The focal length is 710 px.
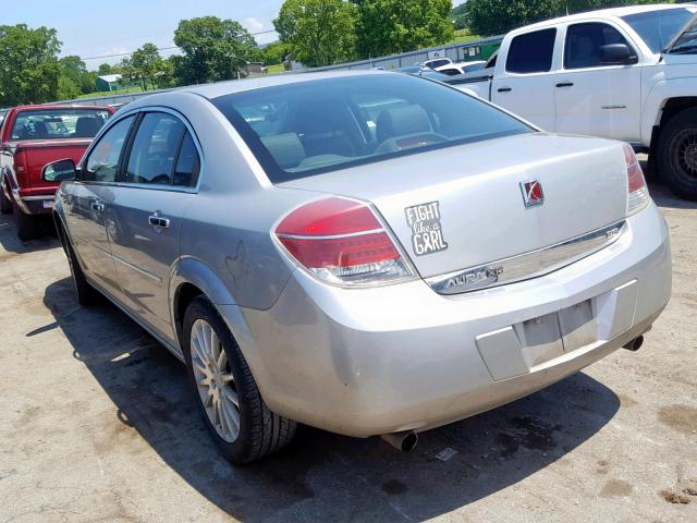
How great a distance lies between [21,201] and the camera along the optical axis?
8.70 m

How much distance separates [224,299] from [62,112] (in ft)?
27.0

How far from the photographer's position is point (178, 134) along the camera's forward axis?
355 cm

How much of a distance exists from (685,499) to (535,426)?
2.47 feet

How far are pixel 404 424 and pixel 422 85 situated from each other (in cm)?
208

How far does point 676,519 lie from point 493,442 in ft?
2.71

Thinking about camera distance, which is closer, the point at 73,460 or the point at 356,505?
the point at 356,505

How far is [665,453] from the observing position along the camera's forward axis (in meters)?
2.89

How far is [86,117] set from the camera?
9.99 m

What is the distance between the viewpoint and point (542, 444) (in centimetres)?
308

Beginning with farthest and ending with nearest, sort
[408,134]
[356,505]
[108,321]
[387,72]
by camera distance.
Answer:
[108,321], [387,72], [408,134], [356,505]

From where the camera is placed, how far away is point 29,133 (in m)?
10.1

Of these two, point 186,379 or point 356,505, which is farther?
point 186,379

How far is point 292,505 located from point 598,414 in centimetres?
146

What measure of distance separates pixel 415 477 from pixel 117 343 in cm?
284

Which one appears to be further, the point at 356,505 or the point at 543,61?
the point at 543,61

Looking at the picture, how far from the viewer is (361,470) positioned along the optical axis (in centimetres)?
307

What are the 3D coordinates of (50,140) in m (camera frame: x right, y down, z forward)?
(-3.91, -1.60, 9.33)

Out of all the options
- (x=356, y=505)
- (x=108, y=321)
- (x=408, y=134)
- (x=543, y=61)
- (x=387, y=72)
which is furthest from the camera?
(x=543, y=61)

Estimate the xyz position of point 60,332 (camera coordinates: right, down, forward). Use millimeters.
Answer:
(-2210, 547, 5445)

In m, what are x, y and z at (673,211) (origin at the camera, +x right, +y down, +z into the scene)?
(3.03, -0.46, 6.62)

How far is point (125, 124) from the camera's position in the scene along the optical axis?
4418 millimetres

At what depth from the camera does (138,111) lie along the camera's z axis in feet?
13.9
